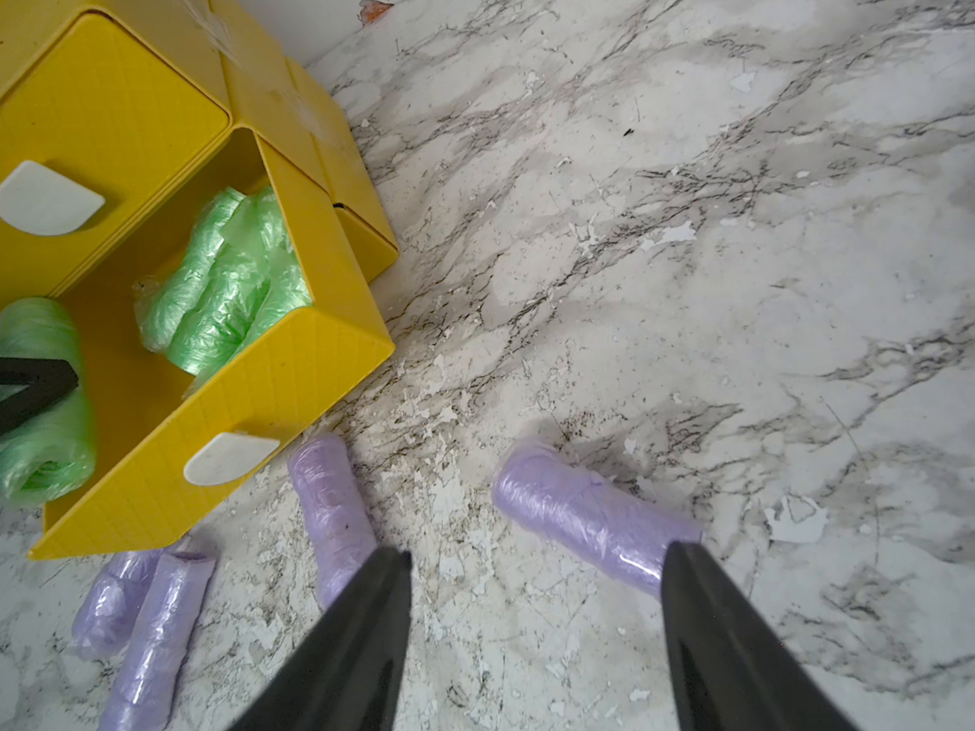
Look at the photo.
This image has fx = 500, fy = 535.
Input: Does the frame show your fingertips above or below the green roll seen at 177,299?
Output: The fingertips appear below the green roll seen at 177,299 in the frame.
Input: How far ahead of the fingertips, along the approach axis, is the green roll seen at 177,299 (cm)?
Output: Around 20.3 centimeters forward.
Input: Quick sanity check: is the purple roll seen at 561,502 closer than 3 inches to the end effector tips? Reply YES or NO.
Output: NO.
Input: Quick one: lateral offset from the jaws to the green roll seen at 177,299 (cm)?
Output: Best guess: 20.9 centimeters to the left.
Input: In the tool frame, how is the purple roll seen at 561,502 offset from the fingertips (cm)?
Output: Shift 1.7 centimeters to the right, 10.6 centimeters down and 11.3 centimeters forward.
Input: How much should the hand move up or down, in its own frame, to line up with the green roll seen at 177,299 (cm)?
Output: The TCP, moving up or down in the tool frame to center on the green roll seen at 177,299, needs to go 5.1 centimeters down.
